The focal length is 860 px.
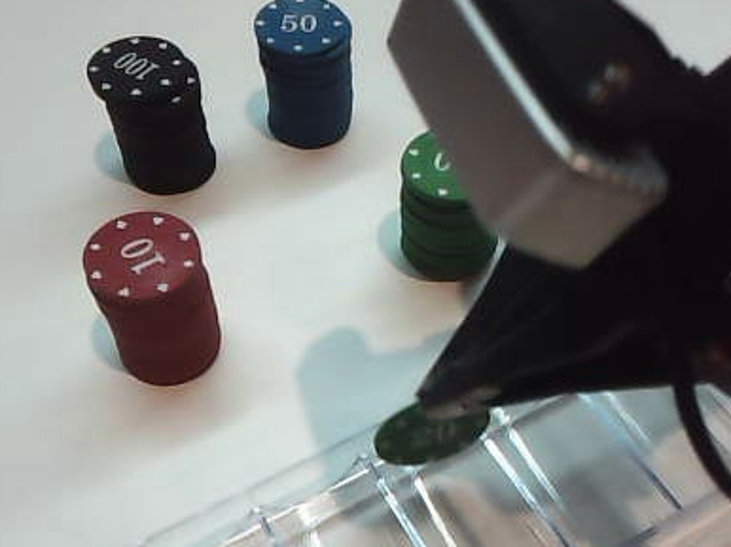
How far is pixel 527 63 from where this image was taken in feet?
0.497

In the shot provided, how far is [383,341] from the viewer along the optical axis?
331mm

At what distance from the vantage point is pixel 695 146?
0.620 feet

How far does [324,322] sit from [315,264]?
0.030m

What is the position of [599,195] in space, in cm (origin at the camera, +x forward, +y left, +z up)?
(15.9, -4.3, 1.4)

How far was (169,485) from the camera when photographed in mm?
290

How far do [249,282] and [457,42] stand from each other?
0.684ft

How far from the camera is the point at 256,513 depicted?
284mm

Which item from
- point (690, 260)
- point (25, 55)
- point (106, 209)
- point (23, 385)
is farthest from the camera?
point (25, 55)

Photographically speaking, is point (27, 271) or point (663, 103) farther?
point (27, 271)

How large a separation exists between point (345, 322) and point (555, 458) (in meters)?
0.095

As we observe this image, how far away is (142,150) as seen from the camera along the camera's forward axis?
14.08 inches

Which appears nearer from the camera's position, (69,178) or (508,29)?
(508,29)

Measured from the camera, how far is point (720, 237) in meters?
0.194

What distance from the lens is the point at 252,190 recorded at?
1.248ft

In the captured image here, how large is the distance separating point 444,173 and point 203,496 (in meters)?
0.143

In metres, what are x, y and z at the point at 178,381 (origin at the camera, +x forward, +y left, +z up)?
(0.314, 0.069, -0.040)

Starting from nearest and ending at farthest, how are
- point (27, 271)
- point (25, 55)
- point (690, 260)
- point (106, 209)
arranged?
point (690, 260) < point (27, 271) < point (106, 209) < point (25, 55)

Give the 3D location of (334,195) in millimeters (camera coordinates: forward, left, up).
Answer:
(380, 14, 34)

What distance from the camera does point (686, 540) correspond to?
11.17 inches

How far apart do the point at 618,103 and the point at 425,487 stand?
0.172 m

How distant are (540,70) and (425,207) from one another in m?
0.167

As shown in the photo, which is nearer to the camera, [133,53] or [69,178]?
[133,53]
